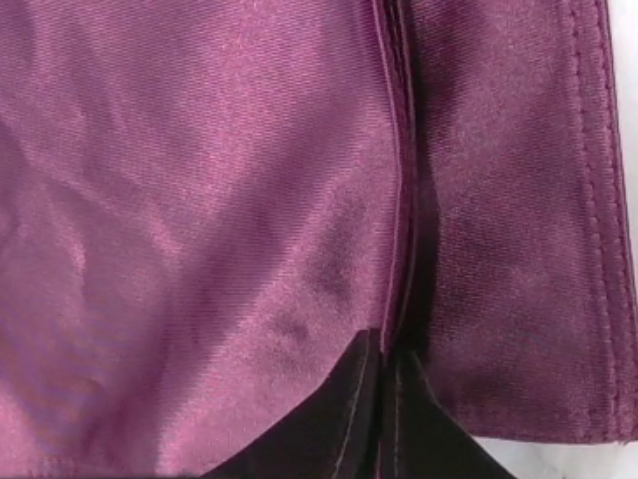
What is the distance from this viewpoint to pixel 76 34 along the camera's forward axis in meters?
0.151

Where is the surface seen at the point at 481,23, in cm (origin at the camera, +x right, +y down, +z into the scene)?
(2.9, -3.8, 12.0)

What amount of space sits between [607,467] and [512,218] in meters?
0.063

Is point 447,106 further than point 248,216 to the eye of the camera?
No

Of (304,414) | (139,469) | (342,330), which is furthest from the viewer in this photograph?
(139,469)

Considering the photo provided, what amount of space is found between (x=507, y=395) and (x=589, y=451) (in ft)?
0.079

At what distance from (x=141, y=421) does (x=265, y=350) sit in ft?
0.147

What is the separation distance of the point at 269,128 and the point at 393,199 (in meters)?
0.029

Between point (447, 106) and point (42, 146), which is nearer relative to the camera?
point (447, 106)

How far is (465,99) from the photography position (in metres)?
0.126

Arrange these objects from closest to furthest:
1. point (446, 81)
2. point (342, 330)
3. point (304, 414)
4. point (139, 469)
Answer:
point (304, 414), point (446, 81), point (342, 330), point (139, 469)

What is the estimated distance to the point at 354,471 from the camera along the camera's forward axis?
0.086 metres

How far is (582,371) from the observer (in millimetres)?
134

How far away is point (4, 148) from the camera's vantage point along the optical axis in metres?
0.168

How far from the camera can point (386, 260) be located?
141 mm

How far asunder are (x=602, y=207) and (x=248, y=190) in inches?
2.84

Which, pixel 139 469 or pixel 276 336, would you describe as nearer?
pixel 276 336

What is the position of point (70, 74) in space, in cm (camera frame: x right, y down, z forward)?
(-5.1, -3.4, 15.5)

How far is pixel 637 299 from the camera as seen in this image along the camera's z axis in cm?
12.8

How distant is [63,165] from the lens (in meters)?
0.164

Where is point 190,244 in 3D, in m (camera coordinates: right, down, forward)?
(-0.028, 0.001, 0.159)

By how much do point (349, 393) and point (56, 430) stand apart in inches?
4.52

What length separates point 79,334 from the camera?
0.587 feet
